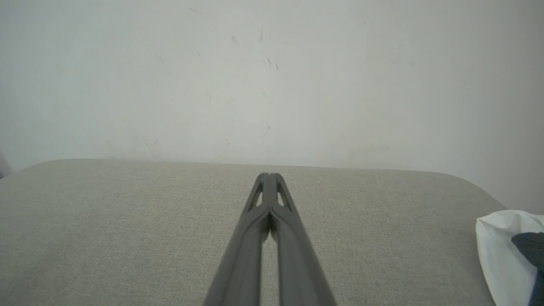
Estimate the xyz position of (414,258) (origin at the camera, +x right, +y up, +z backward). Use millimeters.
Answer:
(162, -119, -230)

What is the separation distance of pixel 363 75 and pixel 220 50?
330 mm

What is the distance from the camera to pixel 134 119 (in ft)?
2.03

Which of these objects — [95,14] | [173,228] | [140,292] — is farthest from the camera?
[95,14]

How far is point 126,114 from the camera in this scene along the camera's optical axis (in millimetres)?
612

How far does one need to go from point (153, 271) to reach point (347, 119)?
1.572 ft

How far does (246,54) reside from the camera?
48.0 centimetres

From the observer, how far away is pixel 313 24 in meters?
0.43

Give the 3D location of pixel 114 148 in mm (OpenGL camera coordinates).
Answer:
(-518, 16, -686)

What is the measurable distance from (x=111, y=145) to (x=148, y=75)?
1.007ft

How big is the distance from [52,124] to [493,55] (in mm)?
1235

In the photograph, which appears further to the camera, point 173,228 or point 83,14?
point 83,14

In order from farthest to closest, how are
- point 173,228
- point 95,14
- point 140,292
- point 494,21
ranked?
1. point 95,14
2. point 494,21
3. point 173,228
4. point 140,292

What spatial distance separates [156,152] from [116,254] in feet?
1.55

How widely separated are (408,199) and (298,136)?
0.976ft

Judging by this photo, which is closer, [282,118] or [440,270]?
[440,270]

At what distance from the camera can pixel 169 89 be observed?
552mm

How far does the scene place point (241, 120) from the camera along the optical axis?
22.11 inches

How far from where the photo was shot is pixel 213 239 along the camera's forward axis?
259 millimetres

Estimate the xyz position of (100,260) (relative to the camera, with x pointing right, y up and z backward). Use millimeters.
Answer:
(-197, -125, -236)

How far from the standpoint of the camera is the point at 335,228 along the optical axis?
27.3 cm

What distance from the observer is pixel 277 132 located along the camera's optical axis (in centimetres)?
56.2

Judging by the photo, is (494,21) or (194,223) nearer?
(194,223)
